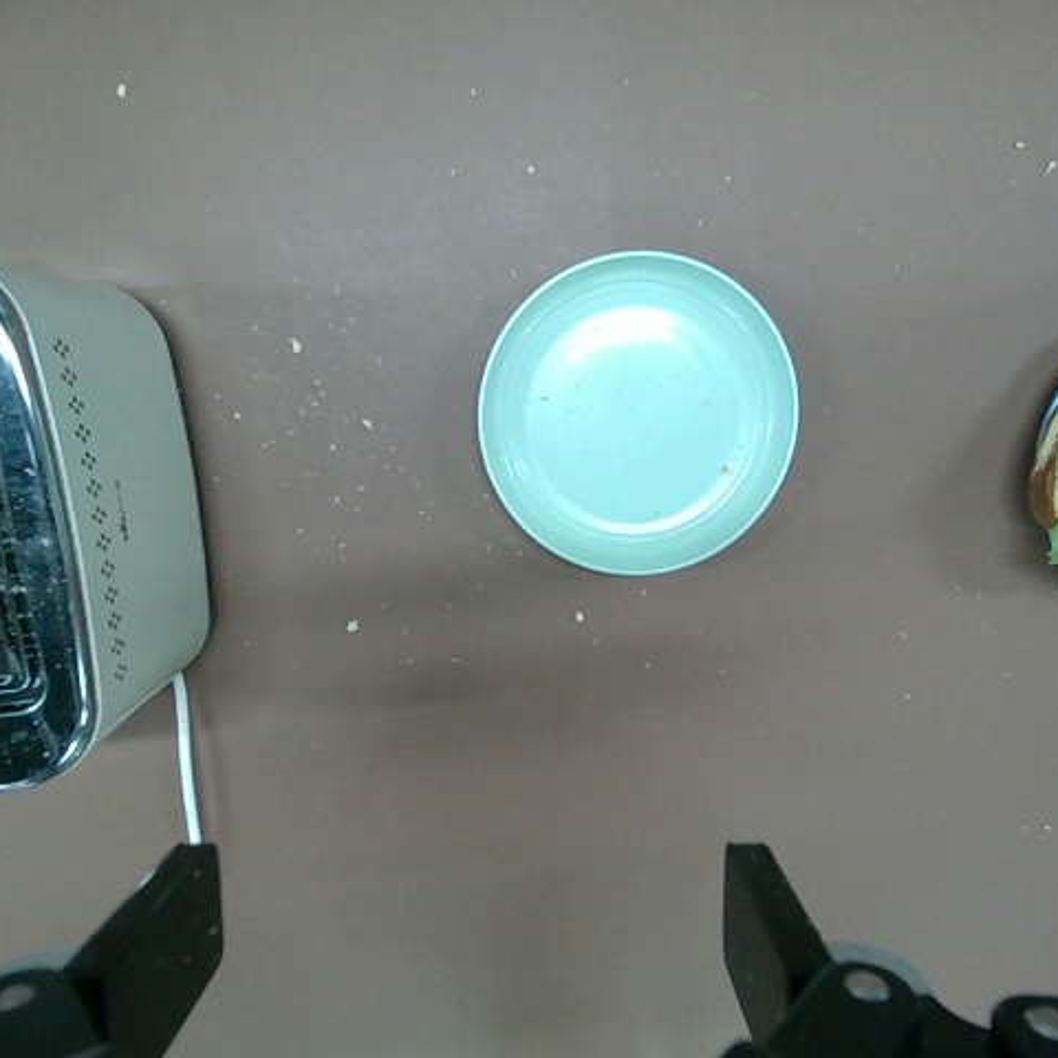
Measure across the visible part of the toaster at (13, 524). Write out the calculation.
Actual size: about 23.8 cm
Edge pixels: (13, 267), (13, 787)
Apparent size = 787 - 267 = 520 px
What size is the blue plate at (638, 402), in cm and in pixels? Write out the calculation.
Actual size: about 19.9 cm
Edge pixels: (638, 252), (638, 574)
Apparent size = 574 - 252 = 322 px
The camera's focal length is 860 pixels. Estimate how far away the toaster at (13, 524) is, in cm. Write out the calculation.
Depth = focal length * actual size / apparent size = 860 * 23.8 / 520 = 39.4 cm
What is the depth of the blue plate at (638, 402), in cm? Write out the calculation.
Depth = focal length * actual size / apparent size = 860 * 19.9 / 322 = 53.1 cm
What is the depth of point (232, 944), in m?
0.61
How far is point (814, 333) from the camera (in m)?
0.54
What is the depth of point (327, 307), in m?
0.53
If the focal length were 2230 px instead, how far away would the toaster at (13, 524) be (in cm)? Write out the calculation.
Depth = focal length * actual size / apparent size = 2230 * 23.8 / 520 = 102.1 cm
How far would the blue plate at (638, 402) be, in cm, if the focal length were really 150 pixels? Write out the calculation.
Depth = focal length * actual size / apparent size = 150 * 19.9 / 322 = 9.3 cm
